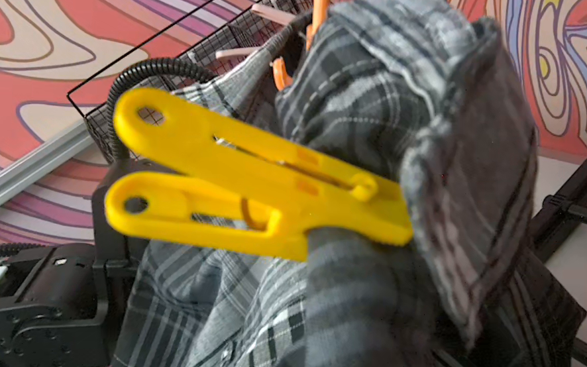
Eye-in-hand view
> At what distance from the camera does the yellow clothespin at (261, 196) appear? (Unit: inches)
Somewhere near 3.3 in.
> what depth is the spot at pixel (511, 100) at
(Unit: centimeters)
9.7 cm.
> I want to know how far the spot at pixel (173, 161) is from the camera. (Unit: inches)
3.2 in.
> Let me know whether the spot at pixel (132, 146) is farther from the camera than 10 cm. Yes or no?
no
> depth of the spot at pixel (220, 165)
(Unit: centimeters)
Close to 8.3 cm.
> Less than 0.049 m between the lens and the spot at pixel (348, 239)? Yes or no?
no
